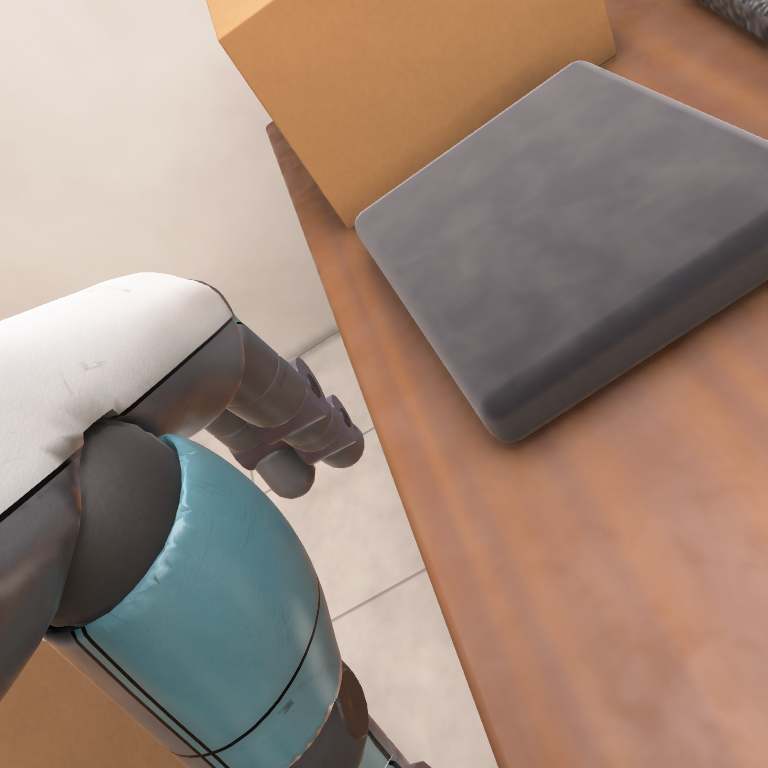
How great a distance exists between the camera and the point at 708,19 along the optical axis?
0.612m

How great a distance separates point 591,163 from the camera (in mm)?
491

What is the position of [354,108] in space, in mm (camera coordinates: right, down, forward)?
(-28, -259, 615)

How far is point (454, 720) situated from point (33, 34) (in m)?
1.438

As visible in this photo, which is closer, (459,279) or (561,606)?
(561,606)

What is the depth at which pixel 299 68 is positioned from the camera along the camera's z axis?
1.903ft

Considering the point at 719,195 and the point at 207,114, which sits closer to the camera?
the point at 719,195

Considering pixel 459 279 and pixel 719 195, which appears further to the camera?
pixel 459 279

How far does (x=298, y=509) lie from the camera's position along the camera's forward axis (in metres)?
1.520

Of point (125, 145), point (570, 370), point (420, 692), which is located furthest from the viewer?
point (125, 145)

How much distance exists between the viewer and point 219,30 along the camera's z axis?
22.12 inches

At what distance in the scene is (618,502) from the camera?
37.9 cm

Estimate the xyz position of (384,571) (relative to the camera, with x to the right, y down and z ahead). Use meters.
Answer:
(0.001, 0.376, 1.310)

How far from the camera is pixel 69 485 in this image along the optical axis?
0.084 meters

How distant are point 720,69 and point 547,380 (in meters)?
0.365

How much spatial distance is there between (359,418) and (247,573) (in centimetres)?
150.4

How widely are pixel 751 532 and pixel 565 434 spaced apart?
0.121 metres

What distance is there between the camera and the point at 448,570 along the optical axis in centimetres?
40.6

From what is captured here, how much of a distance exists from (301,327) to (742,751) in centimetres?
160.1

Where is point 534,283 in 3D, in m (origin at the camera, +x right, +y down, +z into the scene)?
(0.102, -0.068, 0.445)

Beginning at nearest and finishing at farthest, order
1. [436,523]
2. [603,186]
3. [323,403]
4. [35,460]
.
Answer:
1. [35,460]
2. [323,403]
3. [436,523]
4. [603,186]

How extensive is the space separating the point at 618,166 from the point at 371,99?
254 mm

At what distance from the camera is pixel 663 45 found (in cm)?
62.2
